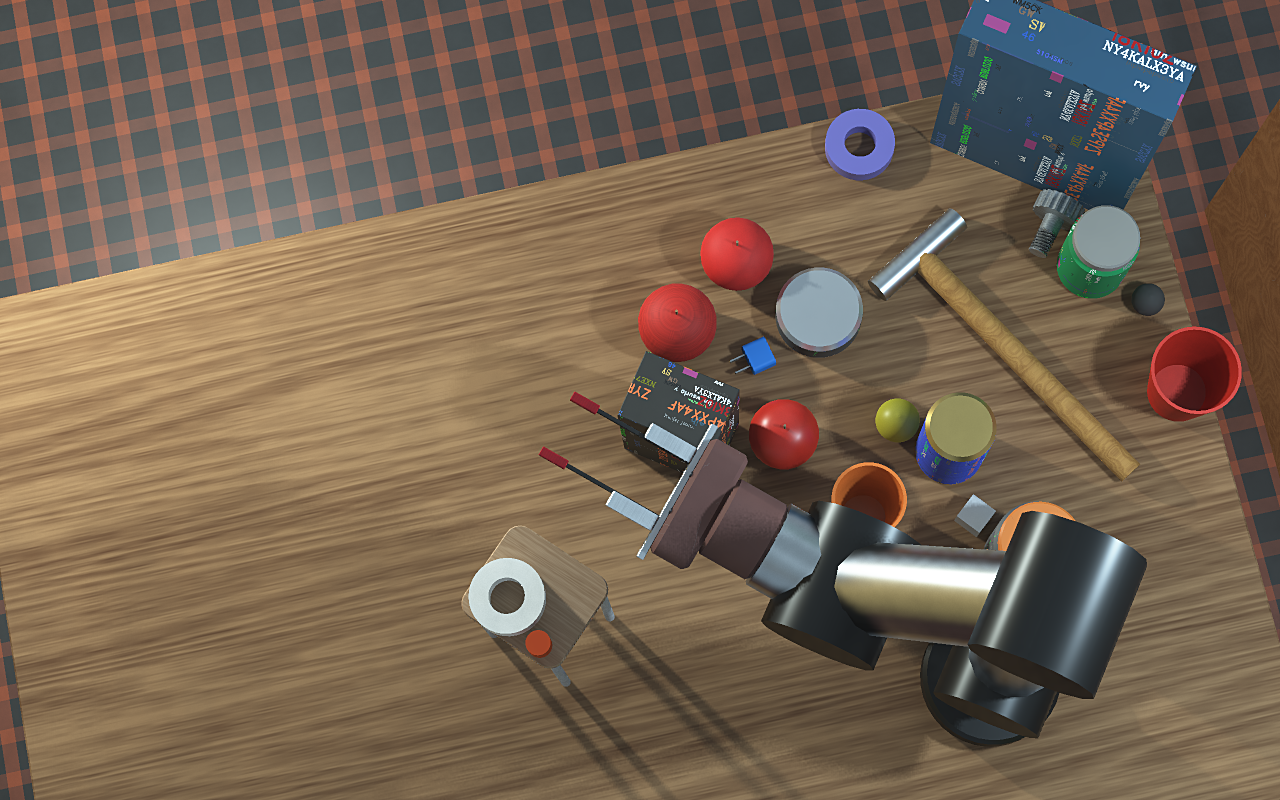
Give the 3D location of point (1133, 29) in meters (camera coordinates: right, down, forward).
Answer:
(0.665, -0.499, 3.128)

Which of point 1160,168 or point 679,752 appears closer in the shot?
point 679,752

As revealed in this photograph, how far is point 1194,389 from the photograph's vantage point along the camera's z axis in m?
2.269

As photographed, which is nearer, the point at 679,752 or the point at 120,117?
the point at 679,752

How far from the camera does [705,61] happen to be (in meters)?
3.141

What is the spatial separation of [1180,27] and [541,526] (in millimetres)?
1345

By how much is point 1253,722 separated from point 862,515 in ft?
1.849

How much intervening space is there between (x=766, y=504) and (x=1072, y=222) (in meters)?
0.572

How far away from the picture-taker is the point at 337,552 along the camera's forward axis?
7.443 feet

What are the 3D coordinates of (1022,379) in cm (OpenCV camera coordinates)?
(37.3, -2.0, 226.7)

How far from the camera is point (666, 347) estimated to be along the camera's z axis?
7.358 ft

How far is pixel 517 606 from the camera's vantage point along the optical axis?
80.41 inches

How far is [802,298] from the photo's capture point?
2271 millimetres

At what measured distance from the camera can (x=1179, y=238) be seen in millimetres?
3063

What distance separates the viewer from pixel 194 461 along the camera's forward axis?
2294 millimetres

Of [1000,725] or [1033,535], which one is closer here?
[1033,535]

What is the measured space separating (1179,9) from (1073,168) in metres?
1.003

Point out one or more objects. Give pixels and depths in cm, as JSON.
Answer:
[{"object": "ball", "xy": [897, 420], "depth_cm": 223.4}]
